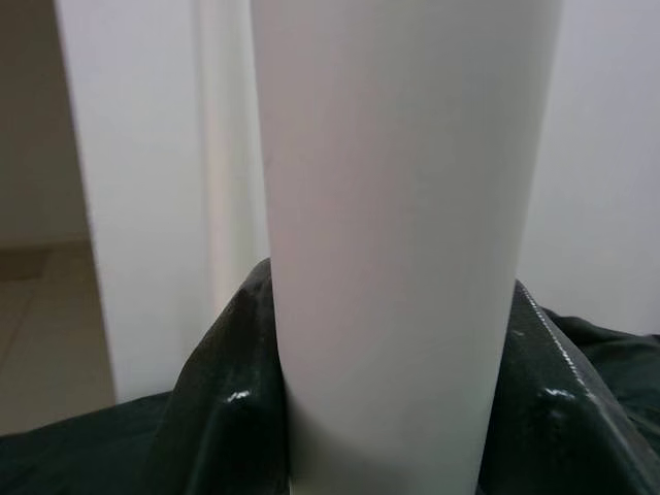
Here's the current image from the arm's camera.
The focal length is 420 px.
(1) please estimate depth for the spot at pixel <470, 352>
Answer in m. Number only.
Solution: 0.06
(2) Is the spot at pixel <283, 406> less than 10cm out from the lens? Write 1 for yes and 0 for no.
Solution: 1
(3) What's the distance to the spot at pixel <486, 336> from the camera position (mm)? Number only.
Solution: 57
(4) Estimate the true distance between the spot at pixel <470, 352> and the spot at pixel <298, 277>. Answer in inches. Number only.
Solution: 1
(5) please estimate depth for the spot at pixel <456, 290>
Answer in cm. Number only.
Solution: 5
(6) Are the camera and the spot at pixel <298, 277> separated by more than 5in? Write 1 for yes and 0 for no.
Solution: 0
